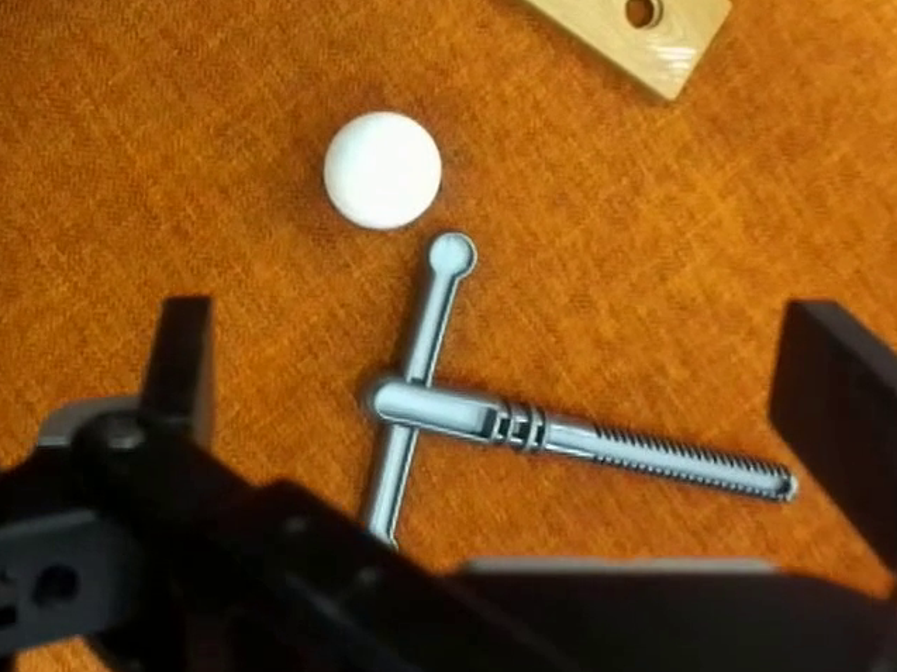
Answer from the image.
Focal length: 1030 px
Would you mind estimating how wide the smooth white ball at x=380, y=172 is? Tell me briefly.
Measured across, the smooth white ball at x=380, y=172 comes to 4 centimetres.
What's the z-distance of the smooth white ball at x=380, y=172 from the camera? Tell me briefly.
The smooth white ball at x=380, y=172 has a depth from the camera of 33 centimetres.
